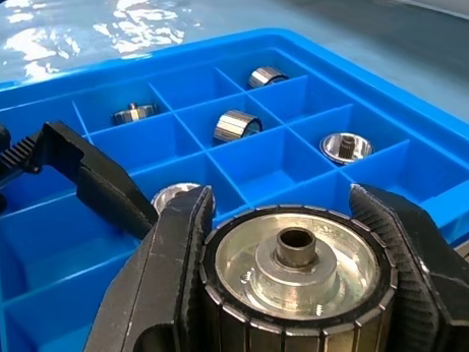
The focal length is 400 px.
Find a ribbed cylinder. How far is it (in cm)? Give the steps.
Pixel: (236, 126)
Opposite edges: (215, 129), (257, 119)
Span in pixels = √((257 − 215)² + (129 − 119)²) = 43 px
Real span ≈ 2.7 cm
Depth = focal length × real span / span in pixels = 400 × 2.7 / 43 = 25.1 cm
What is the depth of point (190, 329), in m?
0.062
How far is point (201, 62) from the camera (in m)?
0.303
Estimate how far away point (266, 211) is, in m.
0.087
